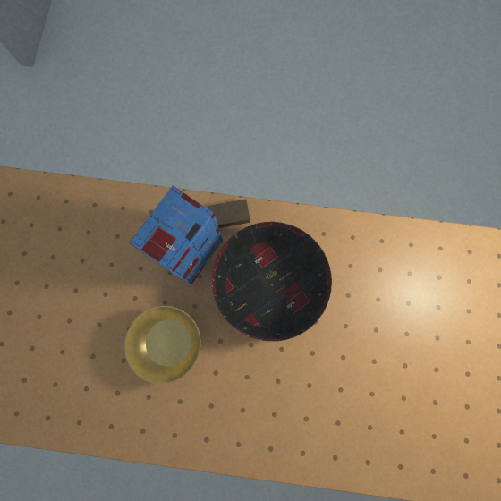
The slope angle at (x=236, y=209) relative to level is 0°.
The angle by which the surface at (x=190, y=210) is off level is 0°.
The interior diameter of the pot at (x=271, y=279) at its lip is 20 cm.
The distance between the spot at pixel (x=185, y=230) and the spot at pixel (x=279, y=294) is 25 cm.
